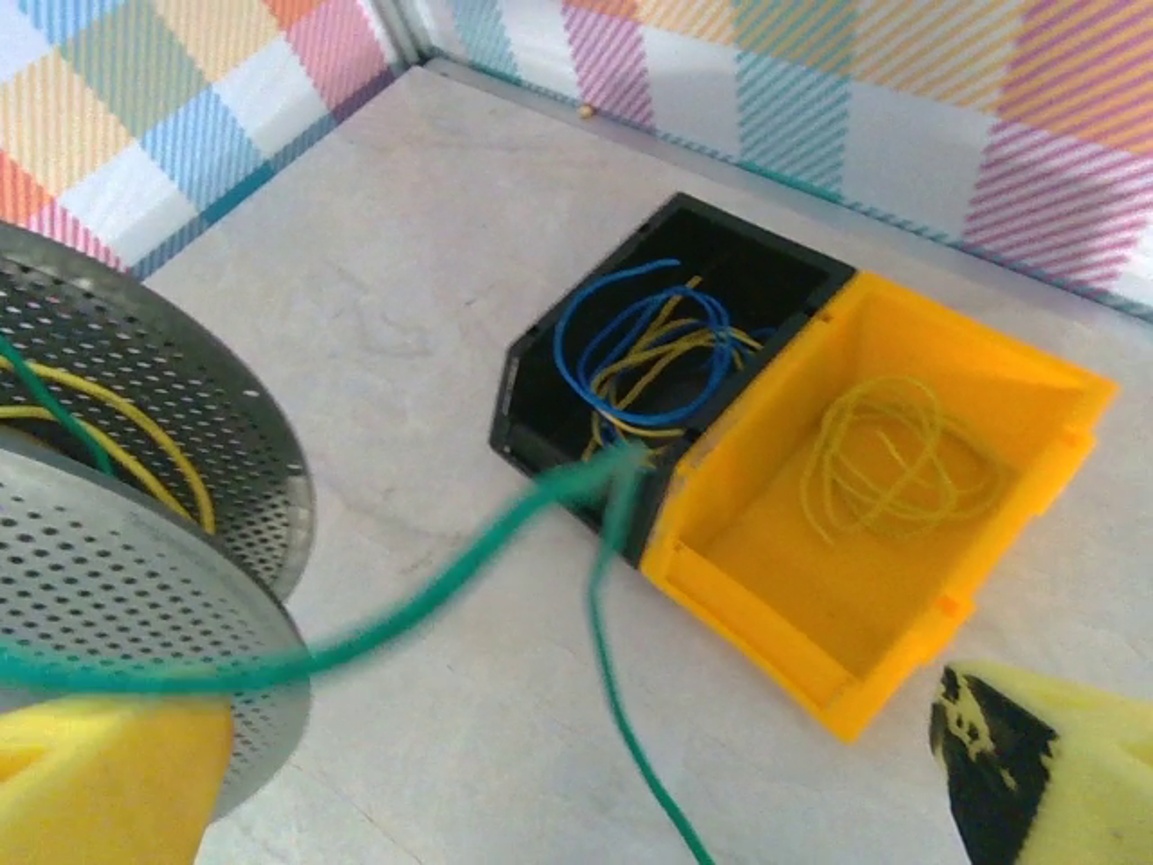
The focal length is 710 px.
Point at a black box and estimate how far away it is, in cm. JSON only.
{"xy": [770, 280], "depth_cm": 38.9}
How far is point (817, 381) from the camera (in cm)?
35.5
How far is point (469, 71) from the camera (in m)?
0.726
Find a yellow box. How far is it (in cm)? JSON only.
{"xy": [838, 617], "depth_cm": 34.2}
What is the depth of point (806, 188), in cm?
51.9
